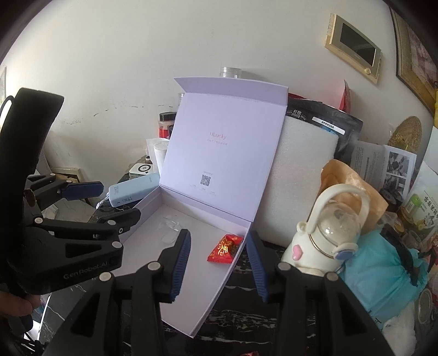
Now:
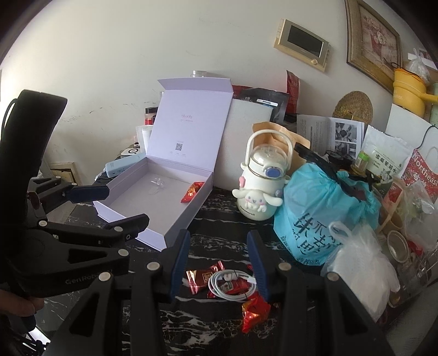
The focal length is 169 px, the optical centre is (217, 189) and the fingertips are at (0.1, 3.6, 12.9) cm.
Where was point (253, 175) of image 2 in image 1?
[314, 250]
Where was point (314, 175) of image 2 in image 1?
[388, 260]
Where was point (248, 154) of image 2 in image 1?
[315, 221]
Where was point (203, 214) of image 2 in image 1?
[237, 279]
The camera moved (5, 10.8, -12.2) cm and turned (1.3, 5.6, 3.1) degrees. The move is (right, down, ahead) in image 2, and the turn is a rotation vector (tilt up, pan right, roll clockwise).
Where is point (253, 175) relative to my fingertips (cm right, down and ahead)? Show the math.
In image 1: (314, 250)
Lens distortion: too large to triangulate
Depth by eye ~ 32.1 cm
Right of the camera = (x - centre x) * depth / focal length = (253 - 217) * 32.1 / 169 = 6.8 cm
Down from the camera = (y - centre y) * depth / focal length = (175 - 189) * 32.1 / 169 = -2.7 cm
Offset = (right, down, depth) - fingertips = (6.8, -2.7, 32.1) - (0.1, 3.6, 12.9) = (6.7, -6.3, 19.2) cm
Would the fingertips close on that exact spot? no
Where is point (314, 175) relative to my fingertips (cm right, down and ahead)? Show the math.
In image 1: (388, 260)
Lens distortion: too large to triangulate
Depth by eye ~ 25.7 cm
Right of the camera ~ 16.7 cm
Down from the camera ~ -2.3 cm
Offset = (right, down, depth) - fingertips = (16.7, -2.3, 25.7) - (0.1, 3.6, 12.9) = (16.6, -5.9, 12.8) cm
Would the fingertips close on that exact spot? no
